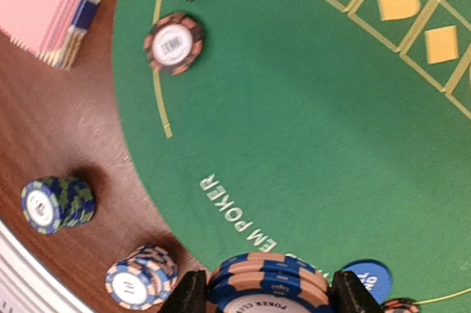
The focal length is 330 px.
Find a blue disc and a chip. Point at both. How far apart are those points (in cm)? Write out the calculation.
Blue disc: at (374, 275), depth ≈ 21.8 cm
Chip: at (175, 40), depth ≈ 20.9 cm
Gap across the image ≈ 22.3 cm
Depth gap = 21.8 - 20.9 = 0.9 cm
Straight-line distance = sqrt(gap across the image^2 + depth gap^2) = sqrt(22.3^2 + 0.9^2) = 22.3 cm
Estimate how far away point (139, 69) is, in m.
0.223
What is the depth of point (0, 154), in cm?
23.9
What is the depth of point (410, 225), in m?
0.218
